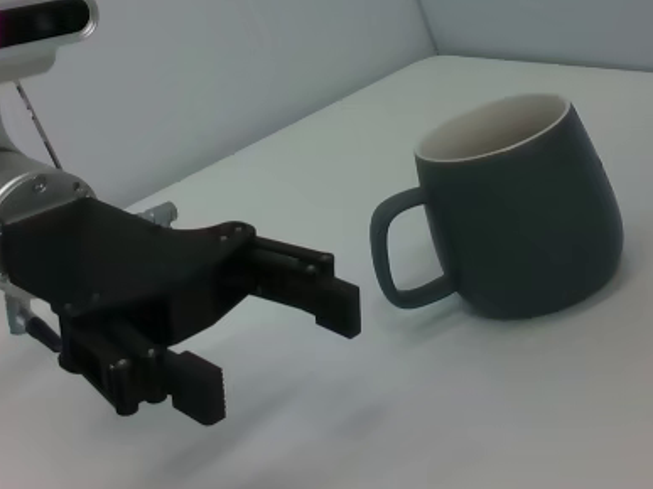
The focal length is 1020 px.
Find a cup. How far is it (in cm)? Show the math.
Position in the image: (517, 196)
Opposite edges: (373, 256), (605, 179)
Apparent span = √((605 − 373)² + (256 − 179)²) = 244 px
True span ≈ 12.1 cm
Distance = focal length × true span ÷ apparent span = 1020 × 12.1 ÷ 244 = 50.6 cm
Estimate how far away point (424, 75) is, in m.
0.955
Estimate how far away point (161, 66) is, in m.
0.900
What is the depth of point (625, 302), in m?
0.473
